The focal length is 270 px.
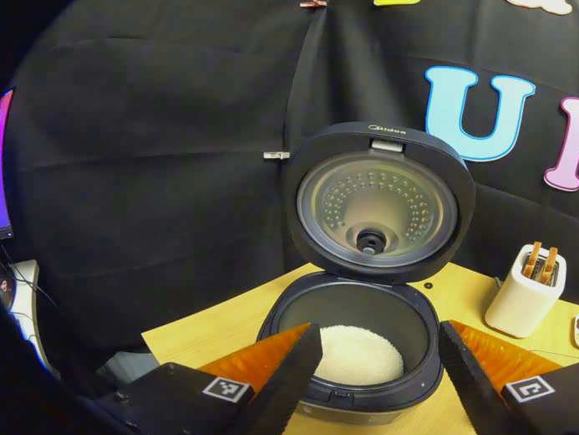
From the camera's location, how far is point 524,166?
0.48 metres

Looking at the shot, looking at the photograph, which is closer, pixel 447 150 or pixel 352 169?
pixel 447 150

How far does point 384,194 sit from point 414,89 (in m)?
0.60

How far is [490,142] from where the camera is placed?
1.762 feet

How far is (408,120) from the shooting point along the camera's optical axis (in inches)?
27.60

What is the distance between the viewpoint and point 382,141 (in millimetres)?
238

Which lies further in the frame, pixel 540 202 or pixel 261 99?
pixel 261 99

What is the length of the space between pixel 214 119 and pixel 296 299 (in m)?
0.70

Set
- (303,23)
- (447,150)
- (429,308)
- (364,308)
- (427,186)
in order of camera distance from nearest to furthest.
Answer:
(447,150) < (427,186) < (429,308) < (364,308) < (303,23)

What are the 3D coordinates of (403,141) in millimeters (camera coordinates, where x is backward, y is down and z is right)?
(-224, -82, 103)

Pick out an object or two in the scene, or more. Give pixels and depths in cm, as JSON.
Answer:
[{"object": "white toaster", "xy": [523, 300], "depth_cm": 32.9}, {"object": "rice cooker", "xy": [357, 391], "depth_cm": 21.2}]

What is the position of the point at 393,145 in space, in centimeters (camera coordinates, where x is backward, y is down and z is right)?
(-23.5, -8.1, 9.8)

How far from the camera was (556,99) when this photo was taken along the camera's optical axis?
358 millimetres

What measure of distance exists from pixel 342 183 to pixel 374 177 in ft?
0.13

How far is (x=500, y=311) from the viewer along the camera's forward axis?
37.9cm

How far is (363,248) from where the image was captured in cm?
35.1

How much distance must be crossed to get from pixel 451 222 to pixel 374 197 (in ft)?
0.33

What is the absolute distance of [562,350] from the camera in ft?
0.87
